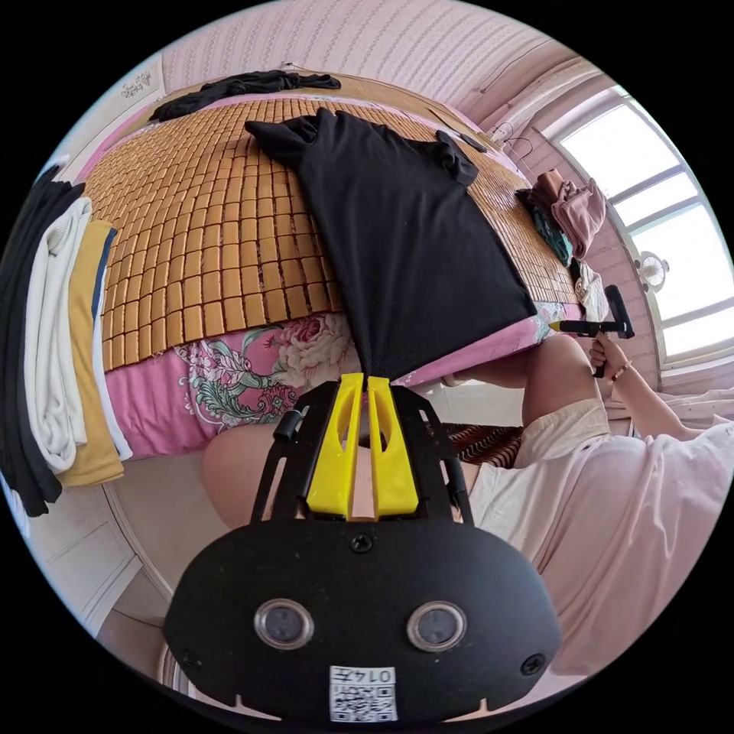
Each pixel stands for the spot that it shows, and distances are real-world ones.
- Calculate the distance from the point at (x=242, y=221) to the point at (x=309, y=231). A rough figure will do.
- The Euclidean distance from the point at (x=242, y=221) to the point at (x=309, y=231) measures 4in.
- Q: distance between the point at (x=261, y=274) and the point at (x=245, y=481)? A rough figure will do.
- The straight-line distance between the point at (x=261, y=274) and the point at (x=245, y=481) is 9in.
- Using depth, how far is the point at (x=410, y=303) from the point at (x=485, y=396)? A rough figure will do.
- As the crow flies, the point at (x=410, y=303) to the point at (x=485, y=396) is 43in.
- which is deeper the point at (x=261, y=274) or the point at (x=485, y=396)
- Comparing how far the point at (x=261, y=274) and the point at (x=485, y=396) are from the camera, the farther is the point at (x=485, y=396).
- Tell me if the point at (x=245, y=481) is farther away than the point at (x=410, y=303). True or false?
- False.
